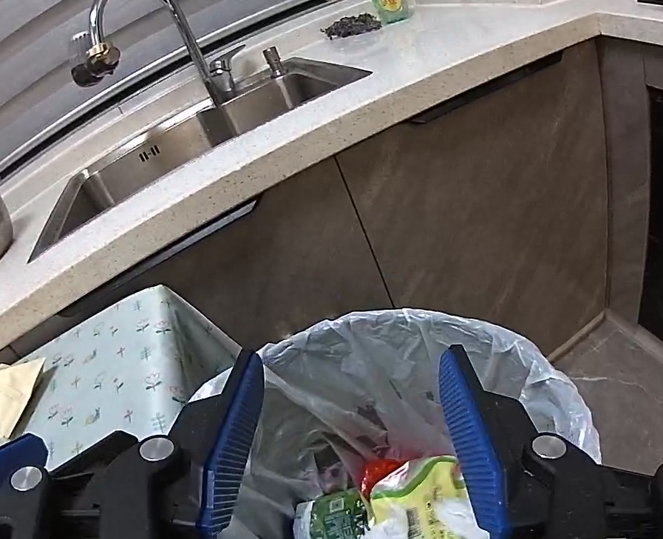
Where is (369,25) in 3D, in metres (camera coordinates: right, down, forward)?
(0.080, -0.531, 0.900)

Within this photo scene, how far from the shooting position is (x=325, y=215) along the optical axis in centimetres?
58.7

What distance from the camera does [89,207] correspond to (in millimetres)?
844

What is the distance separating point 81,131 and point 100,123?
0.179 feet

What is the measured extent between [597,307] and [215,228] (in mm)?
914

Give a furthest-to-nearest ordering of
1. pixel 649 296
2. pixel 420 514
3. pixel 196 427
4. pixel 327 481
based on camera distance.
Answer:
pixel 649 296 > pixel 327 481 > pixel 420 514 > pixel 196 427

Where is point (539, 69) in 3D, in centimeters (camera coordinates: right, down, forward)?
(31.3, -30.0, 59.4)

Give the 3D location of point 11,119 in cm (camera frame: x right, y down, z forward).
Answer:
(-77.1, -34.5, 85.9)

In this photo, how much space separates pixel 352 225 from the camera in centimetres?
60.9

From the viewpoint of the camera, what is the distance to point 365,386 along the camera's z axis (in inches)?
14.45

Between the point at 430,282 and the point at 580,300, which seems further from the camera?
the point at 580,300

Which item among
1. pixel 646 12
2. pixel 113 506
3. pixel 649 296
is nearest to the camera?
pixel 113 506

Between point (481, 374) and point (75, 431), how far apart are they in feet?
1.149

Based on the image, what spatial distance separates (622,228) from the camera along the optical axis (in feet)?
2.677

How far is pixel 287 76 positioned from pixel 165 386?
2.356ft

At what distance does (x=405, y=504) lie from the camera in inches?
13.51

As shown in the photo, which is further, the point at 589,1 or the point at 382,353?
the point at 589,1

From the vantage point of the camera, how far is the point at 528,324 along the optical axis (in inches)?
34.53

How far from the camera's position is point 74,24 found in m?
0.819

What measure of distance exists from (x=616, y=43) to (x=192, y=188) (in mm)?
687

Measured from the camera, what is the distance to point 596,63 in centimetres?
63.4

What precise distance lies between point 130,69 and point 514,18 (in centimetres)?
83.7
